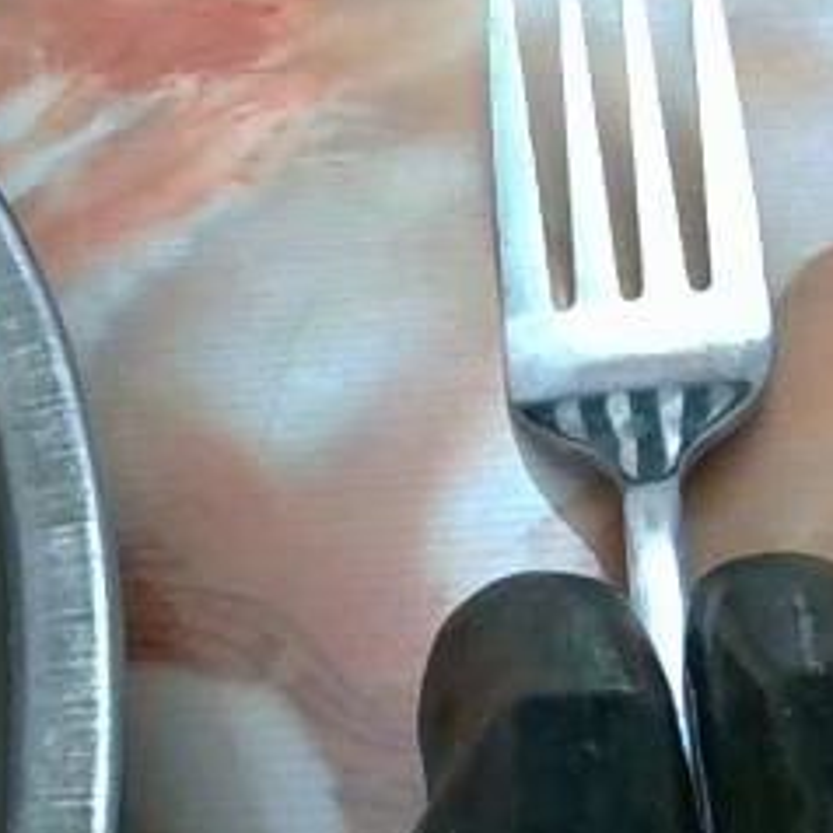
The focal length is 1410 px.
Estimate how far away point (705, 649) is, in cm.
9.6
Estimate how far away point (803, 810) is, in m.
0.07
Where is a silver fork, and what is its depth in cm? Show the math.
Position in the image: (631, 379)
Opposite edges: (506, 332), (768, 316)
Span in pixels = √((768 - 506)² + (332 - 316)²) = 262 px
Real span ≈ 2.4 cm
Depth = focal length × real span / span in pixels = 1410 × 2.4 / 262 = 12.9 cm
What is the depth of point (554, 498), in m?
0.12
